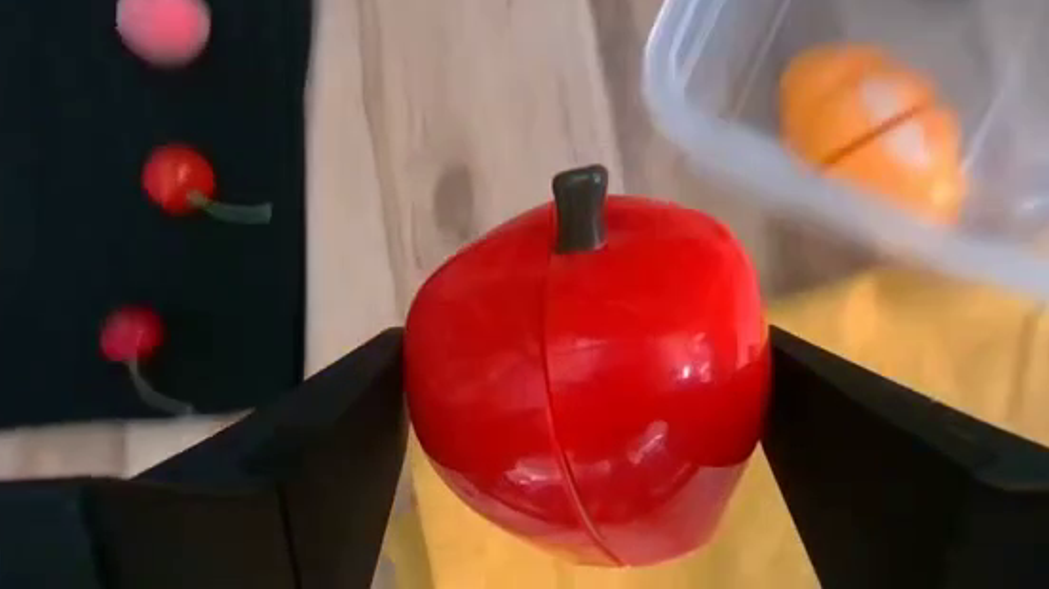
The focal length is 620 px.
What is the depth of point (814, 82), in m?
0.20
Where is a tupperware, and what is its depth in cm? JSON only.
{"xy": [897, 95], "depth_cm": 18.3}
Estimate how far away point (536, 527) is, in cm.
8.8
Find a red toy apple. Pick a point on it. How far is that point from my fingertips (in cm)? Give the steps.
Where the fingertips would meet: at (589, 353), depth ≈ 10.9 cm
Red toy apple: at (584, 390), depth ≈ 8.0 cm
Forward = object depth - fingertip depth = 8.0 - 10.9 = -2.9 cm
Right of the fingertips ≈ -0.3 cm
Down from the fingertips ≈ 0.0 cm
Total distance = sqrt(forward^2 + right^2 + down^2) = sqrt((-2.9)^2 + (-0.3)^2 + 0.0^2) = 2.9 cm
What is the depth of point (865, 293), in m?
0.20
